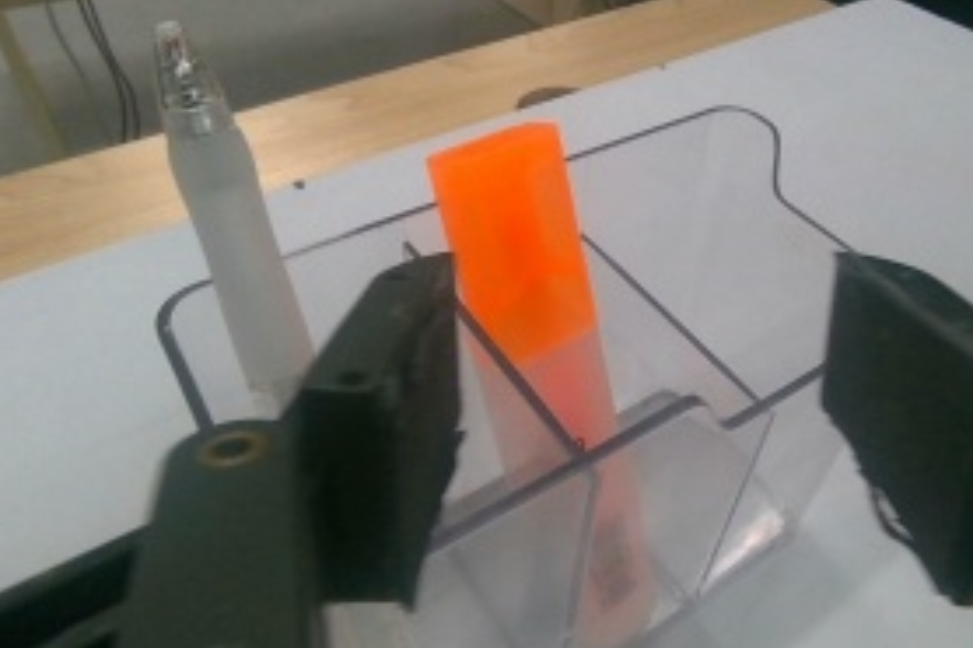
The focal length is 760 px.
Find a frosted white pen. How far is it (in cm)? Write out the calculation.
Location: (215, 169)
Opposite edges: (194, 222), (261, 200)
Size in the image = sqrt((261 - 194)^2 + (222 - 200)^2) = 71 px
Real size ≈ 1.0 cm
Distance = focal length * real size / size in the image = 760 * 1.0 / 71 = 10.7 cm
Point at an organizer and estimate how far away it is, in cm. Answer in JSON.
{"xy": [589, 537], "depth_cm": 12.1}
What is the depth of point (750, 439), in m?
0.136
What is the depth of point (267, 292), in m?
0.119
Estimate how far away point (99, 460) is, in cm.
21.1
